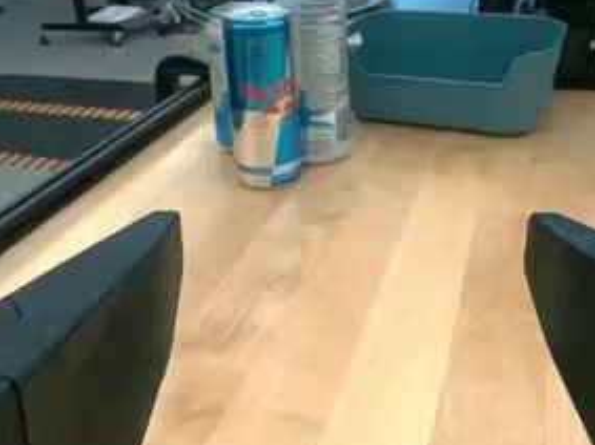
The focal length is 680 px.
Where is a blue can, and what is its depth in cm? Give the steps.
Pixel: (255, 22)
Opposite edges: (252, 5), (273, 185)
Apparent size = √((273 - 252)² + (185 - 5)²) = 181 px
Actual size ≈ 14.9 cm
Distance = focal length × actual size / apparent size = 680 × 14.9 / 181 = 56.0 cm
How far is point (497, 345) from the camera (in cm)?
37.7
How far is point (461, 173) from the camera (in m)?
0.577
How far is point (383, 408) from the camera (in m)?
0.336
